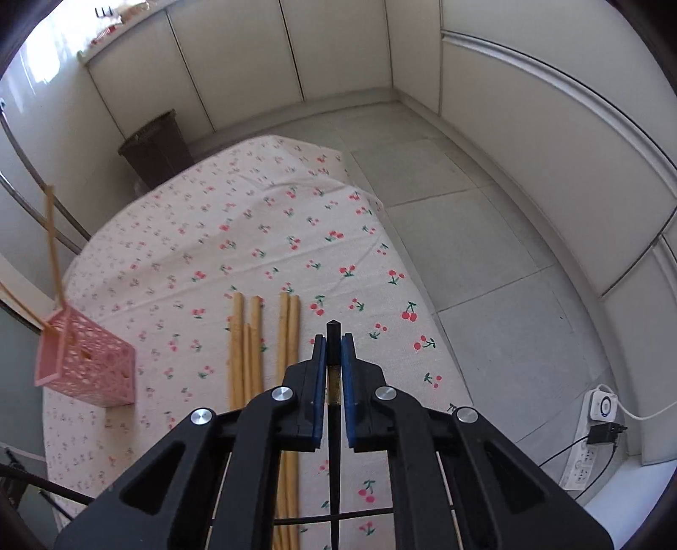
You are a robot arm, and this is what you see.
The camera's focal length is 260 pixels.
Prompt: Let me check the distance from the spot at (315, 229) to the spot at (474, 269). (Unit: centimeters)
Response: Roughly 39.8 centimeters.

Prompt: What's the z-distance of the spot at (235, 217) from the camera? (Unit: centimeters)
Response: Estimated at 28.0 centimeters.

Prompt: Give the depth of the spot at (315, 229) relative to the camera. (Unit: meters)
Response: Close to 0.265 meters.

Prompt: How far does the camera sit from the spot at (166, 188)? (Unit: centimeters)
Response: Roughly 36.7 centimeters.

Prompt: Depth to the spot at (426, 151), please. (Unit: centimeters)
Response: Looks like 74.2 centimeters.

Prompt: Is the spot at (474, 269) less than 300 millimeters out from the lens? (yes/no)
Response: No

